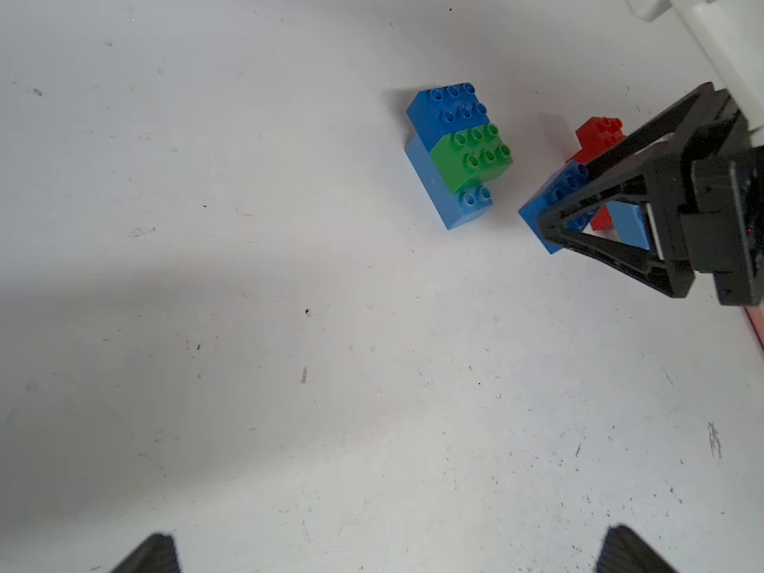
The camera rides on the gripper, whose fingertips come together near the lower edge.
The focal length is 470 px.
The Euclidean distance from the gripper fingertips to the blue brick at <444, 109> is 26.7 cm.
To bring the tool in line with the green brick at <471, 155>, nudge it right.
Looking through the wrist camera, the vertical separation between the gripper's forward line and the green brick at <471, 155> is 2.3 cm up.
To be level with the green brick at <471, 155>, the gripper must still advance 23.8 cm.
